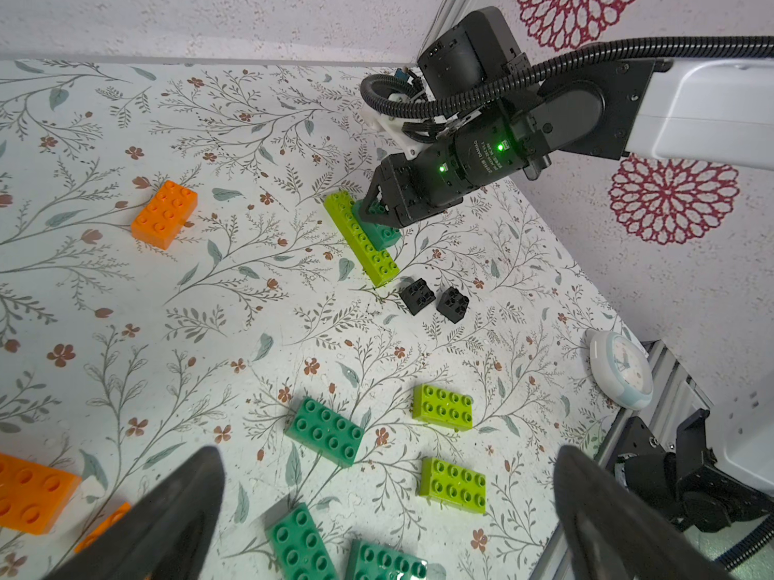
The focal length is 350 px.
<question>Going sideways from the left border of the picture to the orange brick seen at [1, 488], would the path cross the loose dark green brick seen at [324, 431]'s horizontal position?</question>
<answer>no</answer>
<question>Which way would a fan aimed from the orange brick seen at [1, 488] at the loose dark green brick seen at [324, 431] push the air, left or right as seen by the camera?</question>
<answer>right</answer>
